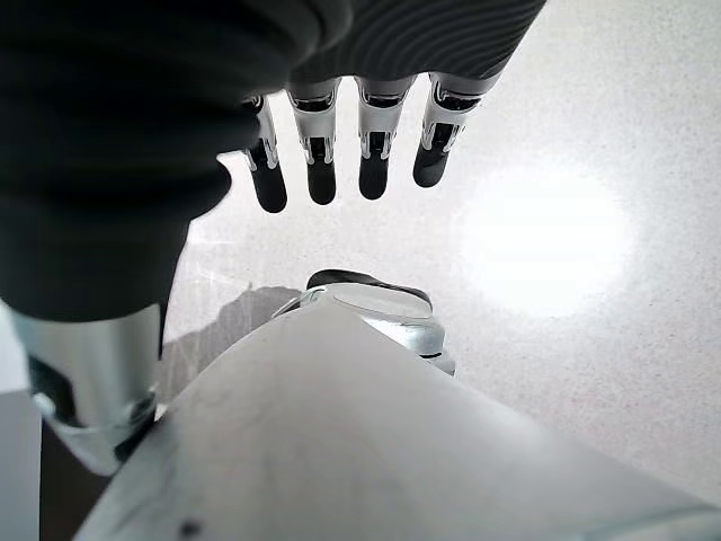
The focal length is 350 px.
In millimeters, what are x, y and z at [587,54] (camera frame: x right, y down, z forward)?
(349, -329, 517)

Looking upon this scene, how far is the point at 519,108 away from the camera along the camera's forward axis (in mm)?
532

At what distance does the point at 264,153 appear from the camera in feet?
0.433

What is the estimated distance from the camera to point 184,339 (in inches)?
24.00

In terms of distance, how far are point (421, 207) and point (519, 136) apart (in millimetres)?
182

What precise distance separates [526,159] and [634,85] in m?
0.187

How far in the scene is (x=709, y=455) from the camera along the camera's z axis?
1.606ft

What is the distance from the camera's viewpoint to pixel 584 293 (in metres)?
0.525

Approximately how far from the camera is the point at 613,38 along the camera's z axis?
51.2cm

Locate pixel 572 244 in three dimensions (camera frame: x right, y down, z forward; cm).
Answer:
(33.3, -4.6, 53.1)

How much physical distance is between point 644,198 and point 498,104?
0.263 metres

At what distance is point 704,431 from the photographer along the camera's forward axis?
49.3 cm

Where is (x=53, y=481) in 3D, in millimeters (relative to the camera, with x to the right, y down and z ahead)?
(-438, 302, 501)

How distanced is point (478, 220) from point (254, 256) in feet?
1.223

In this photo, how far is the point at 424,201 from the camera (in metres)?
0.553

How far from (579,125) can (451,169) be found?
0.649ft

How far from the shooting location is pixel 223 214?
60.4 cm

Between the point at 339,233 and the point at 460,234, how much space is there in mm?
192
